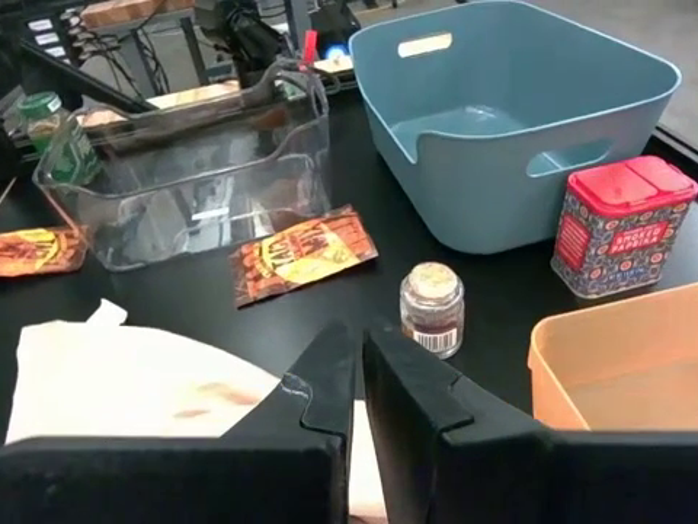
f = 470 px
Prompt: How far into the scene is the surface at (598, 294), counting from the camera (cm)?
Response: 34.8 cm

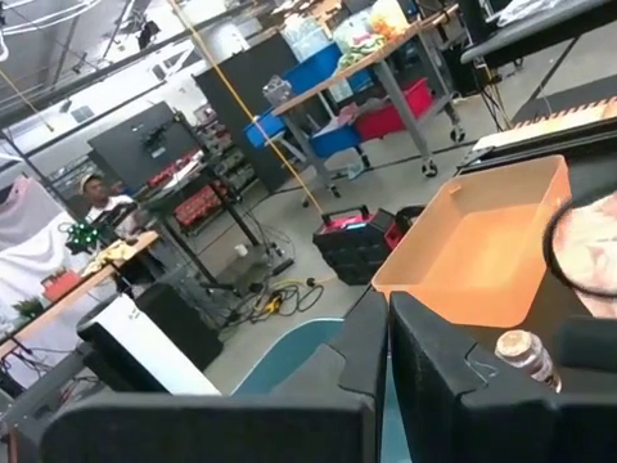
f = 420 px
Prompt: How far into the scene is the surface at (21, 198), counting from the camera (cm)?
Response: 393.7 cm

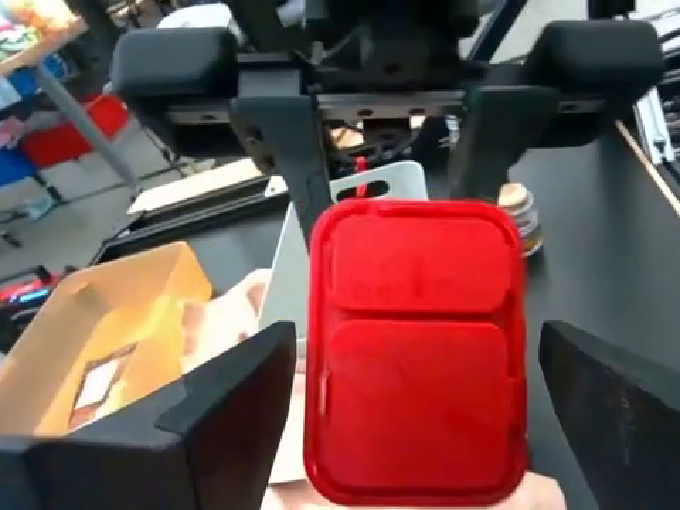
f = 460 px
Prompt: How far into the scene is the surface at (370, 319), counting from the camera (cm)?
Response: 9.8 cm

